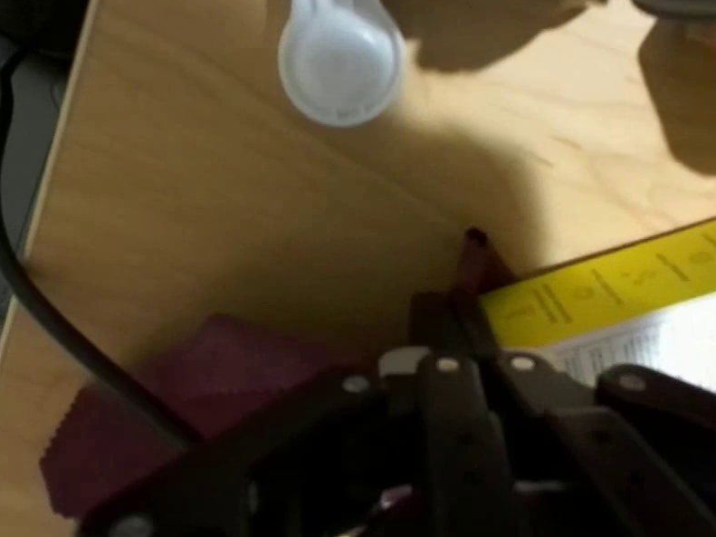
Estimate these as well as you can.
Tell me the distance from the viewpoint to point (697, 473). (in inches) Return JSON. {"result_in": 4.4}
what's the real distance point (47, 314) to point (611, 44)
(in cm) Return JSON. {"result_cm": 16.7}
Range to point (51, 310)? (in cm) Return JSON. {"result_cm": 18.6}
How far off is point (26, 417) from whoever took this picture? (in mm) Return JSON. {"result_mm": 214}
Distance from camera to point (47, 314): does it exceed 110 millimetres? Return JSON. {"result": true}
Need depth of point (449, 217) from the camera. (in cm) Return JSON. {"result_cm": 18.7}
